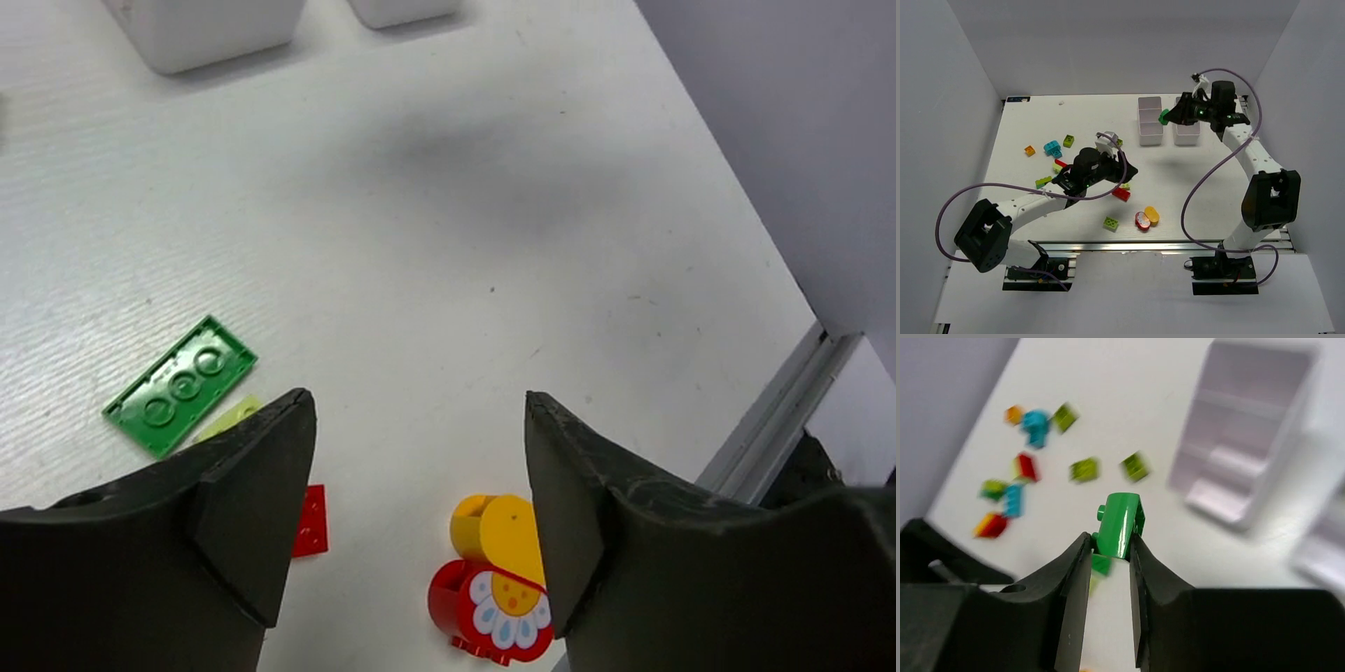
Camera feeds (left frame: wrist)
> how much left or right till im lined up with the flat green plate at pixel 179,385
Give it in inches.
Left by 4.6 inches.
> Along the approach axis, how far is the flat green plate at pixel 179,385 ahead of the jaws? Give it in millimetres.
Approx. 64 millimetres.
